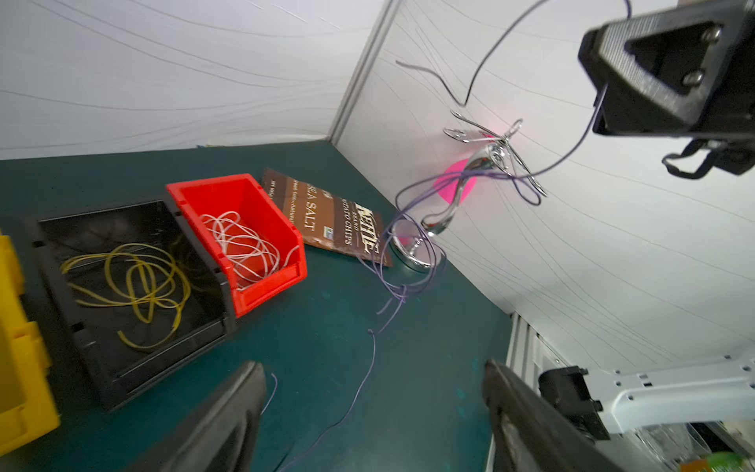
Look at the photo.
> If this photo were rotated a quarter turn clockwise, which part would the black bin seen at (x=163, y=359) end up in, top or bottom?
top
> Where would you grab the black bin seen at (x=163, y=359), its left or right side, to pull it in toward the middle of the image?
right
